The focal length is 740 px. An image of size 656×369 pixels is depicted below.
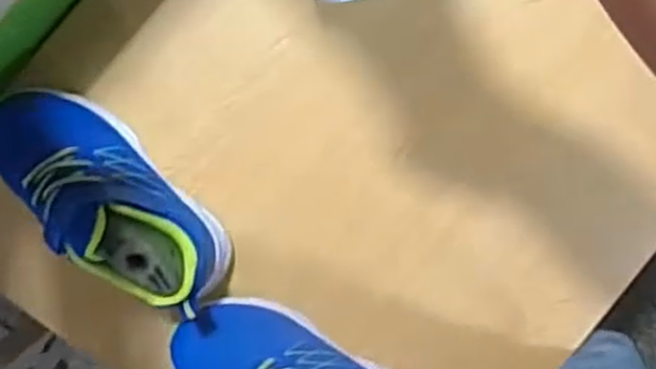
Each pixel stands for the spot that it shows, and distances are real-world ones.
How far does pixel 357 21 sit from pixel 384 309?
22.9 cm

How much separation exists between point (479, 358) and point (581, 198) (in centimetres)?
15.6

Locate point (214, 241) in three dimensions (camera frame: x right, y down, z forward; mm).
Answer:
(-80, 40, 560)

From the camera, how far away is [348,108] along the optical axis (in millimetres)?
584

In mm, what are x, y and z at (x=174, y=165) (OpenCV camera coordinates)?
(-116, -16, 593)

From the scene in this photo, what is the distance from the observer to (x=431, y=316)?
23.34 inches

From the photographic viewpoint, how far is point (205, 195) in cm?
59.6

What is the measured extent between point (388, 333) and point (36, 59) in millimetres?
333

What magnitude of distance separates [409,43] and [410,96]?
0.042 meters

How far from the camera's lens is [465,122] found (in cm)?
58.4

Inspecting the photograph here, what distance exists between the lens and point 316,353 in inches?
21.89

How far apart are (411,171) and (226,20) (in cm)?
18.6

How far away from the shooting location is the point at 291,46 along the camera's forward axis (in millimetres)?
577

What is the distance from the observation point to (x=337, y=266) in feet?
1.958

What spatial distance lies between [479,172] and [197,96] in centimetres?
23.1

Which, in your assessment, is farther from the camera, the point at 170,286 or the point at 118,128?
the point at 118,128

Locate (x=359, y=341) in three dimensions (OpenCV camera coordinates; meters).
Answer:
(0.027, 0.124, 0.595)

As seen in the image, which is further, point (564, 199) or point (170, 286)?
point (564, 199)

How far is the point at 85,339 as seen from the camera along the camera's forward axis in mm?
579

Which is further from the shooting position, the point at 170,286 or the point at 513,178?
the point at 513,178

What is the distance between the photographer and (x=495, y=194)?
59.0 cm
